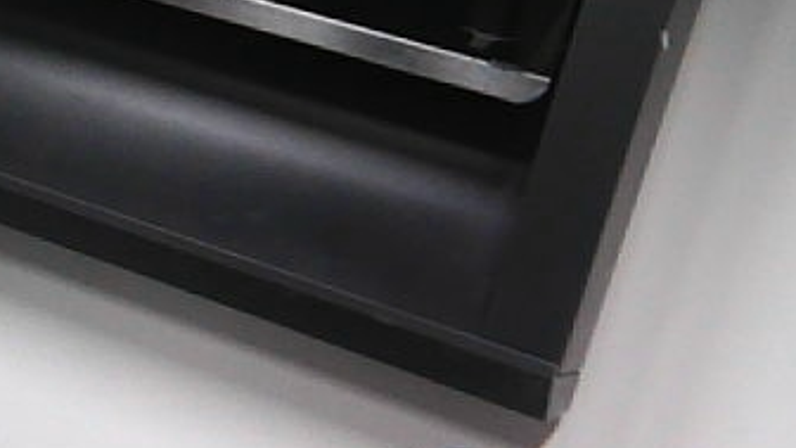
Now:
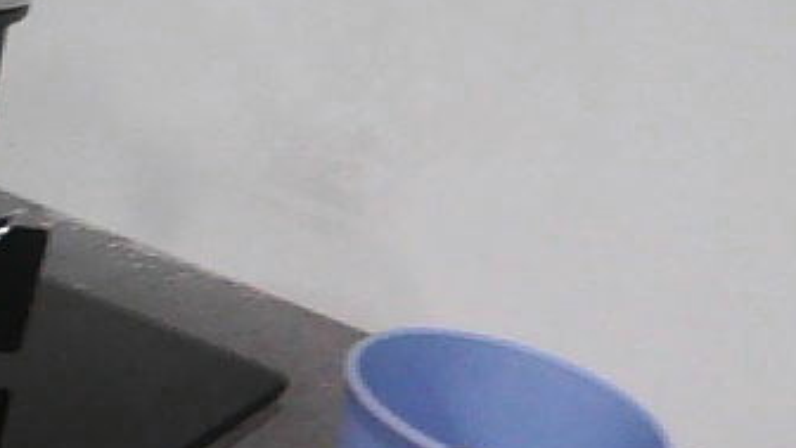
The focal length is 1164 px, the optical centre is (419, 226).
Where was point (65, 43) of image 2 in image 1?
out of view
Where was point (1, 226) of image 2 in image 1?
out of view
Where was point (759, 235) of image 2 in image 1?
out of view
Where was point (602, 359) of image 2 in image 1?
out of view
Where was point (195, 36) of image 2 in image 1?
out of view
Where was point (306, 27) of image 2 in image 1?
out of view
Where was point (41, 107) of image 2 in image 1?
out of view
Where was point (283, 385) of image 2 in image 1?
out of view
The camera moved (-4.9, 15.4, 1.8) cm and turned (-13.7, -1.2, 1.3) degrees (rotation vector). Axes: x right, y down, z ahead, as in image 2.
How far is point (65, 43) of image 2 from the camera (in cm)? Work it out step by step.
In image 1: out of view, so can't triangulate
Depth by eye: about 62.4 cm
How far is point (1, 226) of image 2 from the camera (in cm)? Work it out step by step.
In image 1: out of view, so can't triangulate
Depth by eye: about 41.1 cm
